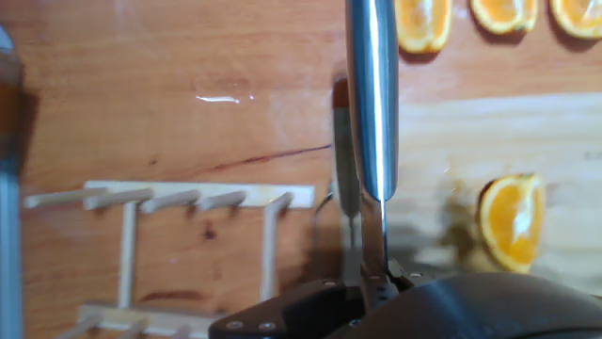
- For this image, determine the depth of the spot at (6, 211). Answer in cm. Number only.
= 36.5
- In this picture, how far from the camera is the spot at (23, 289) (cm)? Number only.
= 37.0
- So is the spot at (340, 17) further from the camera than 80 centimeters, would you say?
= Nope.
- How much distance separates the camera from the spot at (38, 278) (cm)? Number only.
= 37.0
- Find the distance between the spot at (224, 309) and the camera. Answer in cm. Number only.
= 36.0
